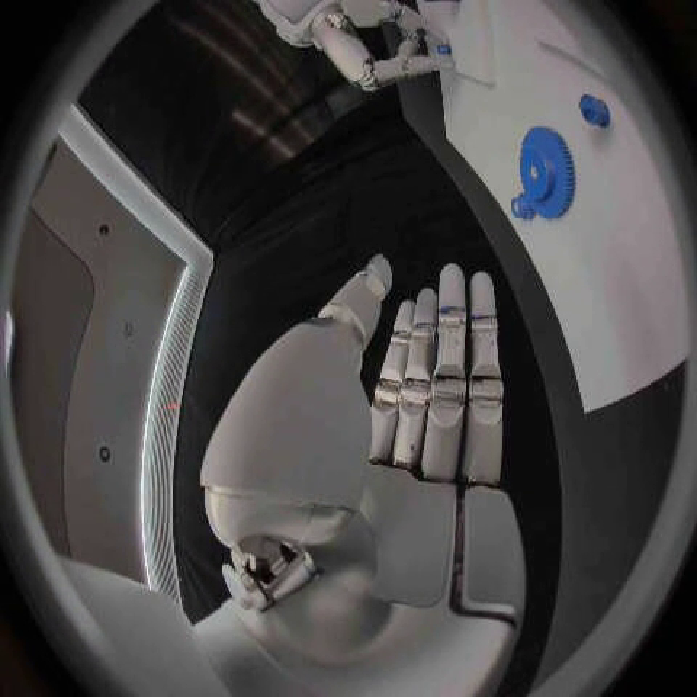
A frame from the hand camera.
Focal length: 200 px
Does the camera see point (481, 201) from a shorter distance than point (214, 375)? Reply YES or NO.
YES
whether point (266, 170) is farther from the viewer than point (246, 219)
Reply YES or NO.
NO
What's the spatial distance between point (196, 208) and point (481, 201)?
Straight line: 185.6 centimeters.
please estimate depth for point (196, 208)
About 113.7 centimeters from the camera.
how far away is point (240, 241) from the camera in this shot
Roughly 133.9 centimeters from the viewpoint.
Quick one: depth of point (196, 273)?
The depth is 137.7 centimeters.
